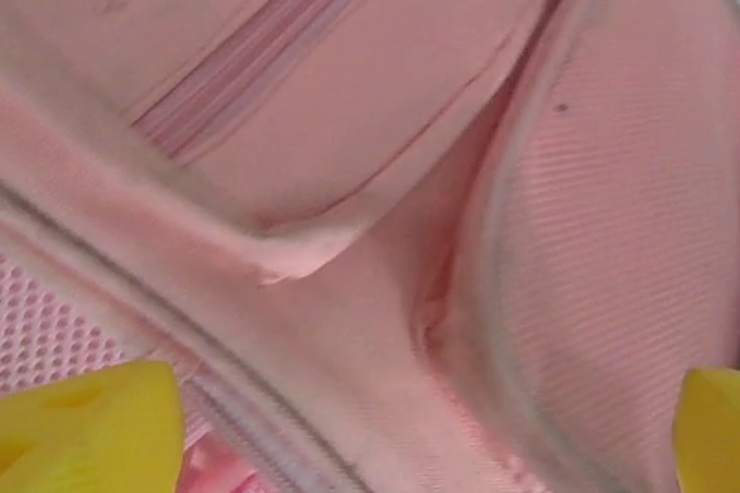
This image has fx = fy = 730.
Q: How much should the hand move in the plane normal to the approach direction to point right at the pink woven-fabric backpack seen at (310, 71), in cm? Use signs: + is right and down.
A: (-2.4, -2.1)
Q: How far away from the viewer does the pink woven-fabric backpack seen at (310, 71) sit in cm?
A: 14.3
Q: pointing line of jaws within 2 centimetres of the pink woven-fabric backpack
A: no
